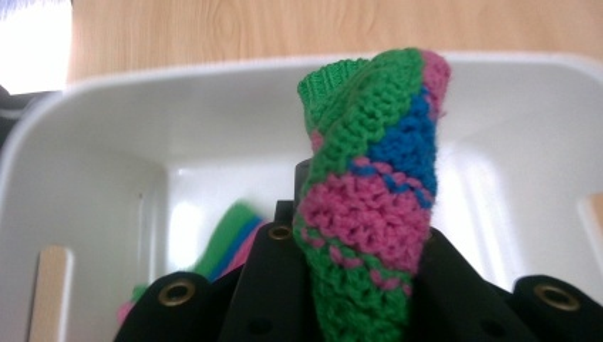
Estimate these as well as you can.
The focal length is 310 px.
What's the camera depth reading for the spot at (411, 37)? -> 10.5 in.
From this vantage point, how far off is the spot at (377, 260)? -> 2.5 in.
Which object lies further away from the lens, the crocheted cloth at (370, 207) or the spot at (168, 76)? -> The spot at (168, 76).
